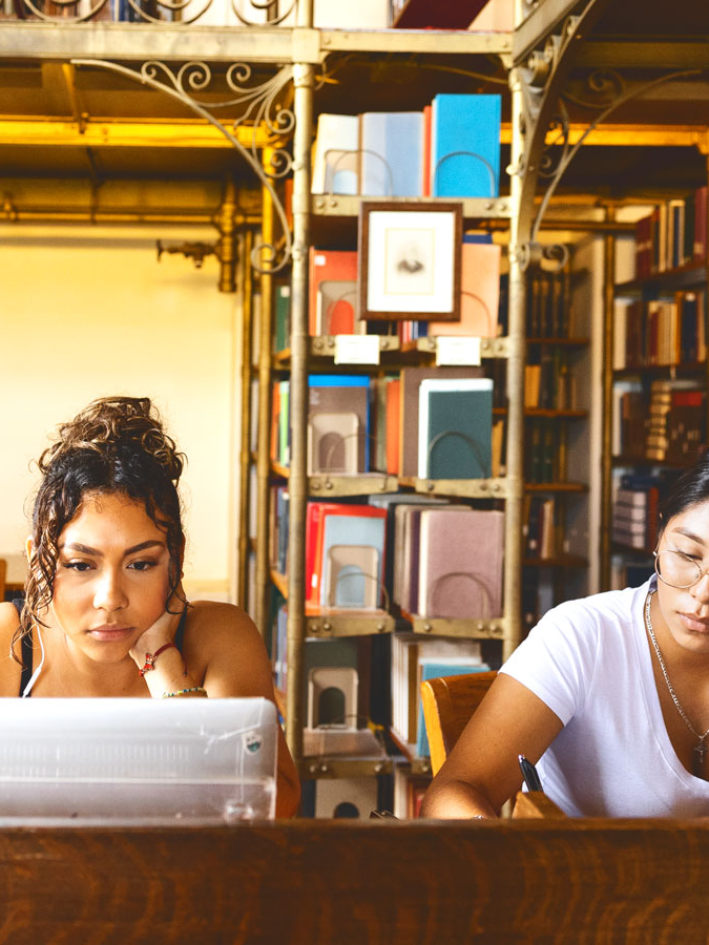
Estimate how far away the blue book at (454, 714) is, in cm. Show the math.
Edges: (492, 670), (432, 771)
Physical size ≈ 30.5 cm
Apparent size = sqrt((492 - 432)^2 + (771 - 670)^2) = 117 px
Focal length ≈ 1120 px
Distance from the camera = focal length * physical size / apparent size = 1120 * 30.5 / 117 = 292.0 cm
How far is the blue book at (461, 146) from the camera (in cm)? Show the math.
Edges: (464, 94), (464, 197)
Physical size ≈ 26.8 cm
Apparent size = 197 - 94 = 103 px
Distance from the camera = focal length * physical size / apparent size = 1120 * 26.8 / 103 = 291.4 cm
